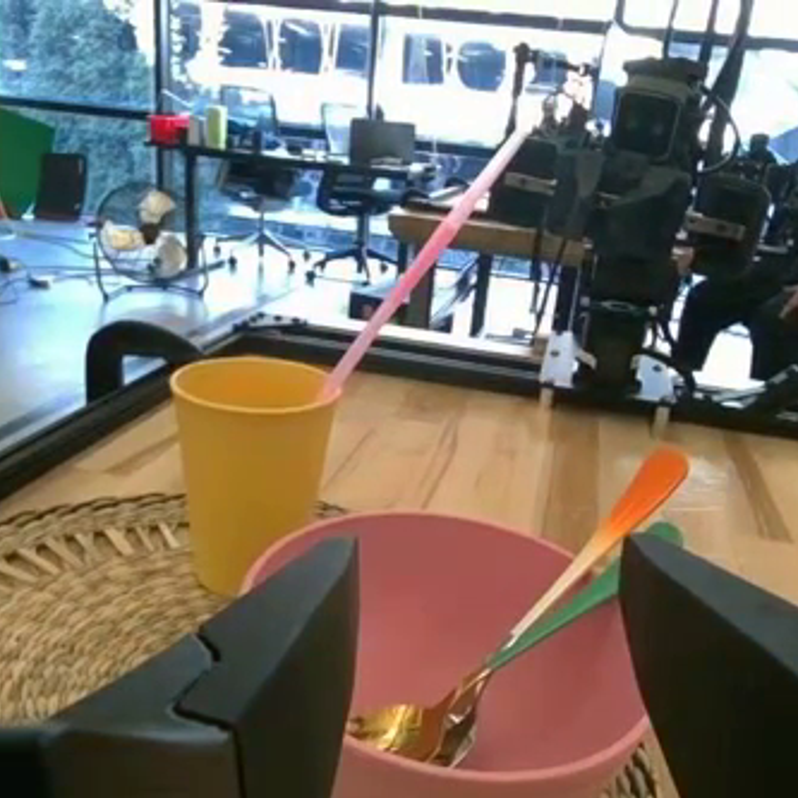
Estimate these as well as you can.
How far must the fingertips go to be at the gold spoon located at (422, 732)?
around 19.0cm
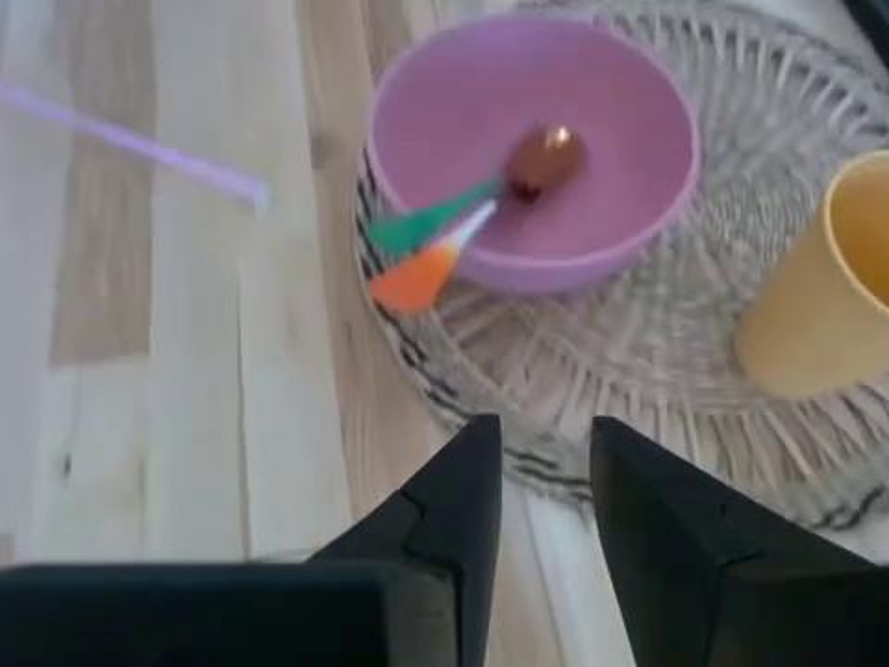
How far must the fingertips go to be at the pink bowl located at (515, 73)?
around 26.2cm
